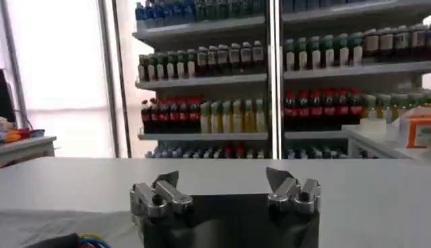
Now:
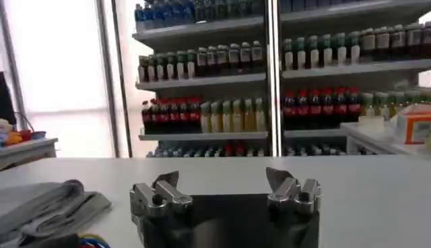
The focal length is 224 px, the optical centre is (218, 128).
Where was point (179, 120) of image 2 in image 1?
[179, 120]
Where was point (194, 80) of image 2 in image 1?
[195, 80]
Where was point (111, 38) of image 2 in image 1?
[112, 36]
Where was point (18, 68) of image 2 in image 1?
[19, 66]
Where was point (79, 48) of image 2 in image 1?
[80, 46]
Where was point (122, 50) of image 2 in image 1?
[122, 49]
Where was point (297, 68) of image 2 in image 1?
[299, 69]
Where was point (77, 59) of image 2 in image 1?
[78, 58]
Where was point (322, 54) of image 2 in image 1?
[324, 55]
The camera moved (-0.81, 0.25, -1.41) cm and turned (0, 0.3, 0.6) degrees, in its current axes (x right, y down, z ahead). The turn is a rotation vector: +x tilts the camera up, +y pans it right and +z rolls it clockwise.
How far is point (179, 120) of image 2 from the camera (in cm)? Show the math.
Same point in image 1: (179, 120)
Lens distortion: small
Corrected for the turn = (179, 120) rotated by (0, -0.3, -0.6) degrees = (178, 120)
Disparity in x = 178 − 179 = -1 px, too small to triangulate
Depth by eye ≈ 151.0 cm
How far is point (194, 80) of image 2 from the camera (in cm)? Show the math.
Same point in image 1: (195, 80)
Lens distortion: small
Corrected for the turn = (195, 80) rotated by (0, -0.3, -0.6) degrees = (193, 80)
Disparity in x = 193 − 194 = -1 px, too small to triangulate
Depth by eye ≈ 144.1 cm
